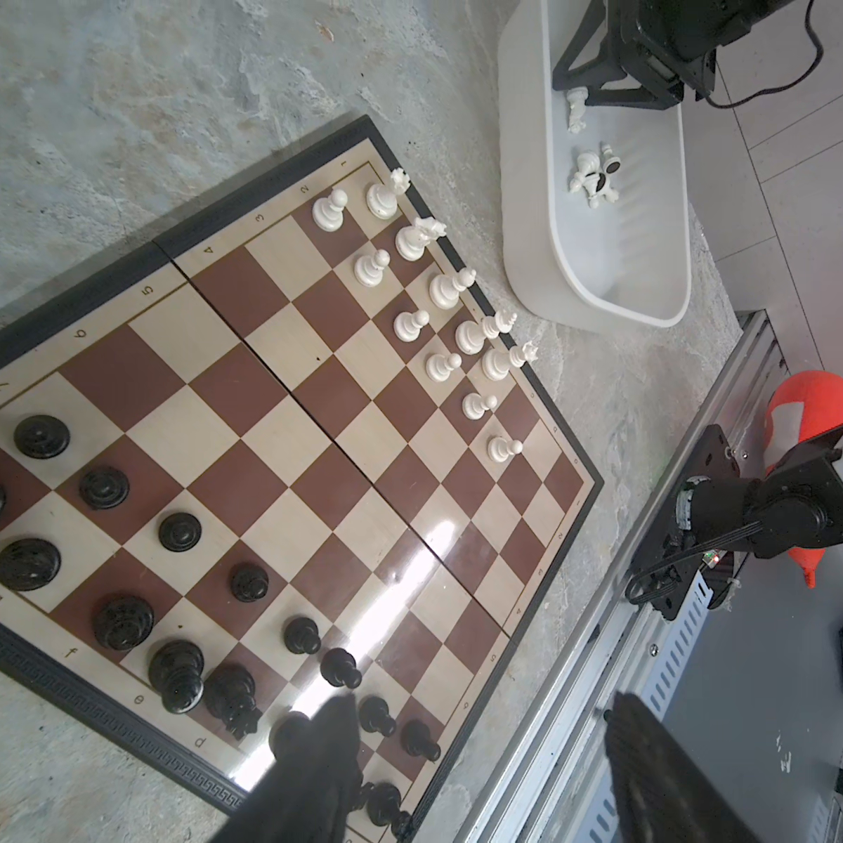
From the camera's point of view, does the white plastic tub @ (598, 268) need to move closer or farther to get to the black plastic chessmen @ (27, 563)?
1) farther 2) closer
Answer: 2
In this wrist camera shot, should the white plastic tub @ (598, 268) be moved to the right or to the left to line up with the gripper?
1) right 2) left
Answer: 2
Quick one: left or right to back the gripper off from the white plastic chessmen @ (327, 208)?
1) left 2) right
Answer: 2
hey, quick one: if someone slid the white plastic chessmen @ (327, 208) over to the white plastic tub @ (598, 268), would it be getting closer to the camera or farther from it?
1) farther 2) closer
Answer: 1
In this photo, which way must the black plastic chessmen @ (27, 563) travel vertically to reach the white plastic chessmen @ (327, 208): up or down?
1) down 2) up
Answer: 2
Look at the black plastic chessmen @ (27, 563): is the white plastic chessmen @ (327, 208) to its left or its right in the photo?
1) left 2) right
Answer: 2
